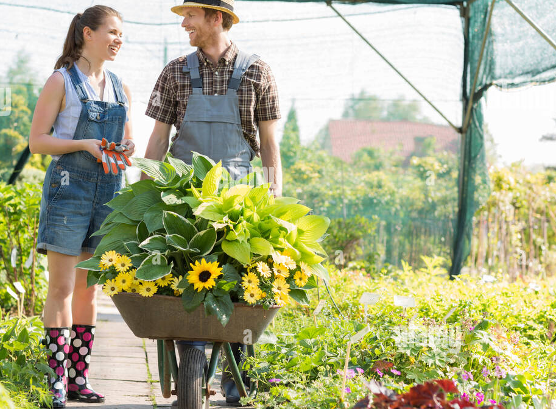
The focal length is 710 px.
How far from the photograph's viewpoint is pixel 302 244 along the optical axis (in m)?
2.41

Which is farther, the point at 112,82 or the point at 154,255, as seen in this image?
the point at 112,82

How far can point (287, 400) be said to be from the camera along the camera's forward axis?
8.81 ft

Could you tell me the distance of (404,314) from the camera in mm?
3301

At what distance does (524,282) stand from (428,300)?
212 cm

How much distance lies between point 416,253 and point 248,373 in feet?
12.9

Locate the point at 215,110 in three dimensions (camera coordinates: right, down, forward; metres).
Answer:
(-0.25, -0.38, 2.88)

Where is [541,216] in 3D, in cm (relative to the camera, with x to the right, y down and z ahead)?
(301, 14, 828)

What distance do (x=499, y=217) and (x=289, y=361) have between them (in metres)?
5.19

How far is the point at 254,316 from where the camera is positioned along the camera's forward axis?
2.34 meters

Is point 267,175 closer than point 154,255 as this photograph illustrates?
No

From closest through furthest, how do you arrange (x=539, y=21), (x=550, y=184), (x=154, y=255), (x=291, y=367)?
(x=154, y=255) < (x=291, y=367) < (x=539, y=21) < (x=550, y=184)

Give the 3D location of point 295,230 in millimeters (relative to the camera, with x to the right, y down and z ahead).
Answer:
(56, 85, 2369)

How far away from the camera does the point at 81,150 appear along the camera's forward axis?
2805 millimetres

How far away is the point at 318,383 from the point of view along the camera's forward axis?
8.06 feet

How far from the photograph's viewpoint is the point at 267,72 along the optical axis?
2.96 meters

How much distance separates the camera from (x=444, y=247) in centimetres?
660

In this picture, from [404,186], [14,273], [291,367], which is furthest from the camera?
[404,186]

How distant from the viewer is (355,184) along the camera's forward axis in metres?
6.53

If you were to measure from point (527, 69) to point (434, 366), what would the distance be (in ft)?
12.7

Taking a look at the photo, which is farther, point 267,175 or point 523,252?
point 523,252

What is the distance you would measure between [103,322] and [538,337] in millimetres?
3111

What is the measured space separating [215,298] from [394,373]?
80 centimetres
